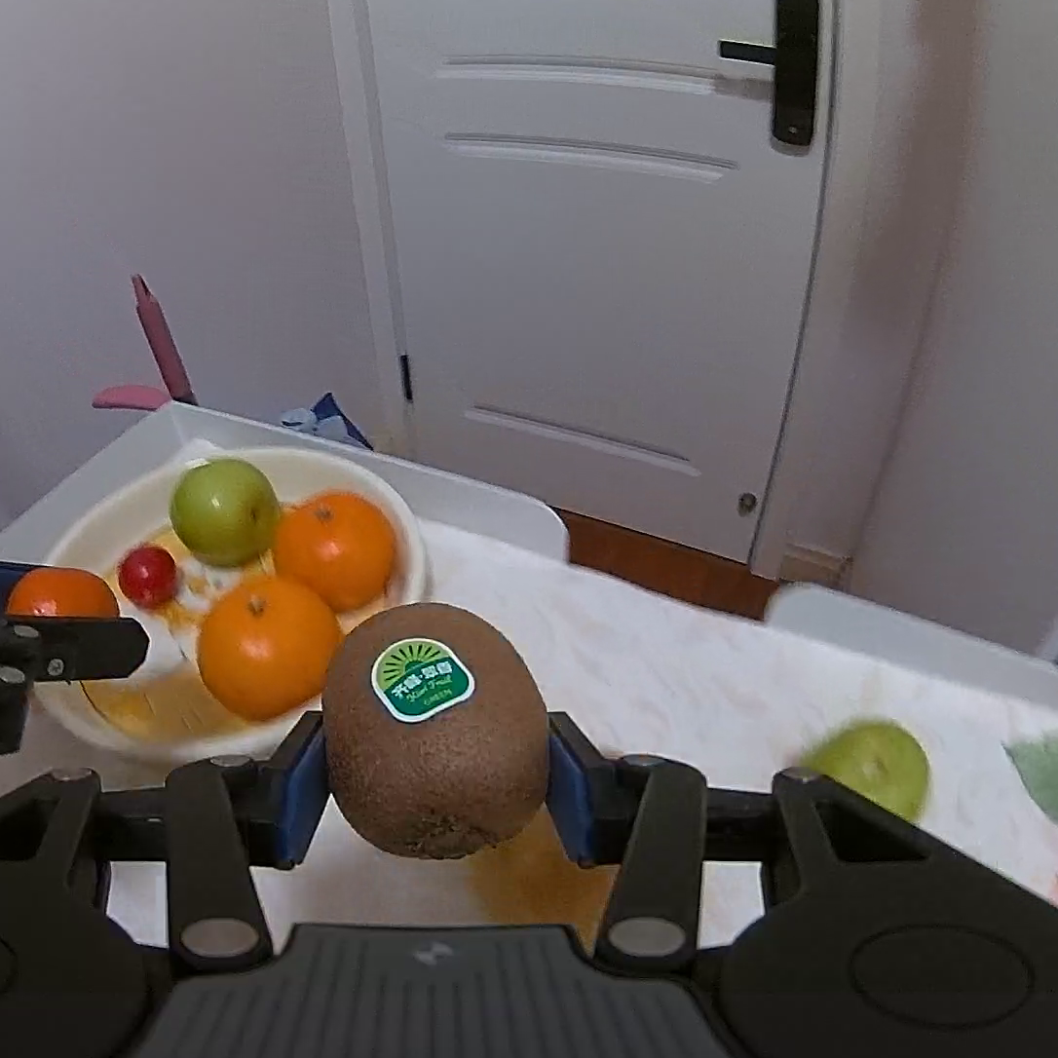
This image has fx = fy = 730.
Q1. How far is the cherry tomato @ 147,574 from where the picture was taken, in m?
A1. around 0.342m

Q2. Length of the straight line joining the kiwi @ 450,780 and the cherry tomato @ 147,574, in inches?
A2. around 10.6in

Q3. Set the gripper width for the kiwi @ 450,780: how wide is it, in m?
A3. around 0.040m

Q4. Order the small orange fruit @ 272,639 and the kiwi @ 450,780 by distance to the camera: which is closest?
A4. the kiwi

